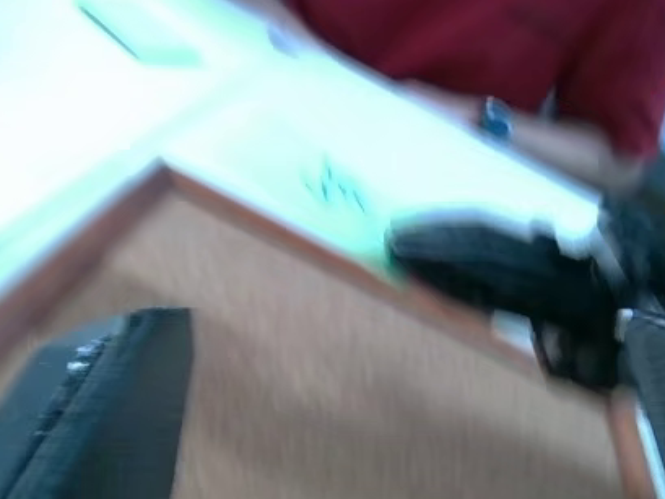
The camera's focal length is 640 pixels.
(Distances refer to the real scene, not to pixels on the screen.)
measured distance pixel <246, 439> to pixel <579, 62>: 29.6 inches
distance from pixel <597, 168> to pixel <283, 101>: 18.6 inches
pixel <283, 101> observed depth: 20.2 inches
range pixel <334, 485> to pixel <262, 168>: 9.3 inches
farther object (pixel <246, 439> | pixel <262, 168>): pixel <262, 168>
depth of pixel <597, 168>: 31.7 inches
